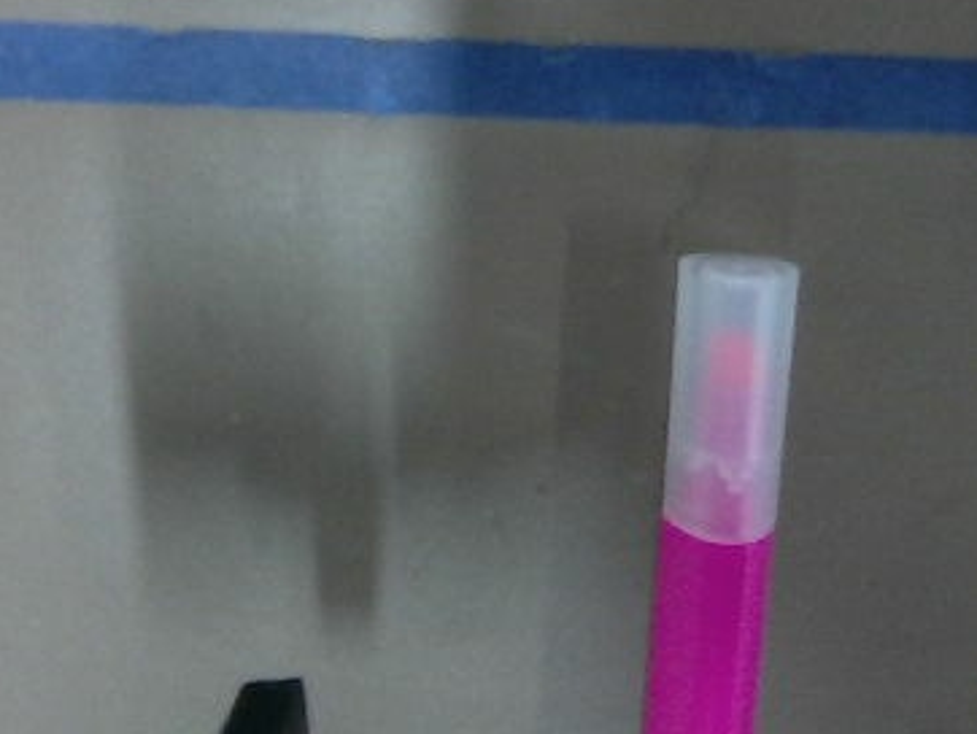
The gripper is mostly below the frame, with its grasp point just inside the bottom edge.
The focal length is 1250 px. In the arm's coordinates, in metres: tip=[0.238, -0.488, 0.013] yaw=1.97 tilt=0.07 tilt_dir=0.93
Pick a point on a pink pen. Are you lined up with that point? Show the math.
Pink pen: pixel (732, 300)
Spot straight below the gripper: (625, 637)
Error right in the image ≈ 0.014 m
Error up in the image ≈ 0.052 m
Image right, in the arm's axes = (cos(yaw), sin(yaw)) = (cos(1.97), sin(1.97)) = (-0.389, 0.921)
Image up, in the arm's axes = (-sin(yaw), cos(yaw)) = (-0.921, -0.389)
Move = error right × image right + error up × image up = 0.014 × (-0.389, 0.921) + 0.052 × (-0.921, -0.389) = (-0.053, -0.007) m
Target = tip + move = (0.238, -0.488) + (-0.053, -0.007) = (0.185, -0.495) m
Length of the move = √((-0.053)² + (-0.007)²) = 0.053 m
Lined up (within 0.02 m)? 0.053 ≥ 0.02, so no
